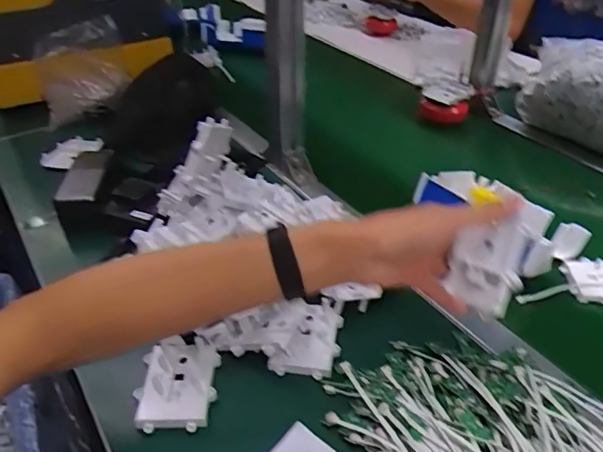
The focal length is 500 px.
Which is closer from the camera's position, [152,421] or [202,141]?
[152,421]

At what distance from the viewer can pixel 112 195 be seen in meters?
0.637

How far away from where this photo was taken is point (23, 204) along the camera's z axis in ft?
2.141

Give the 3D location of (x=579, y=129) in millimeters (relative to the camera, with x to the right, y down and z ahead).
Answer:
(455, -157, 800)

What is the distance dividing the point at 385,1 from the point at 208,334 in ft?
3.891

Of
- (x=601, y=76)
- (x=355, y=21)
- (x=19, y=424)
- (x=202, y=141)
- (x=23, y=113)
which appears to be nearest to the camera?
(x=202, y=141)

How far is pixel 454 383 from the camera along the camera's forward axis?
0.456 meters

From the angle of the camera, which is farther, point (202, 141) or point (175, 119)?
point (175, 119)

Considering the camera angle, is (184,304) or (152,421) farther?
(152,421)

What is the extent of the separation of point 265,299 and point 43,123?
0.664 m

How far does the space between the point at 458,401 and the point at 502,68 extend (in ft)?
2.552

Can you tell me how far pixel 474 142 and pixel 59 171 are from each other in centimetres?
72.6

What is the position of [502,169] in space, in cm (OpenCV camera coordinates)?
(38.8, -10.9, 95.3)

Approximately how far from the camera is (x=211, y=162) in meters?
0.562

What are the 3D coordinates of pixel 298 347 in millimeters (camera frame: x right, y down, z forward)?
(-3, 120, 493)

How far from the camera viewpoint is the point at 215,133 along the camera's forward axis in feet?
1.796

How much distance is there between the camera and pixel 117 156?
0.749 metres

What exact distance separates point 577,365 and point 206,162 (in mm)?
795

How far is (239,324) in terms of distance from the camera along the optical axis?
0.502 meters

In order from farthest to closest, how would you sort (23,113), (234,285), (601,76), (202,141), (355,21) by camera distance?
1. (355,21)
2. (23,113)
3. (601,76)
4. (202,141)
5. (234,285)

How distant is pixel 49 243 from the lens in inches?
26.22

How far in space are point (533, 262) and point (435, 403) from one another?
0.665 ft

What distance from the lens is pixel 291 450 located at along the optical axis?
1.374ft
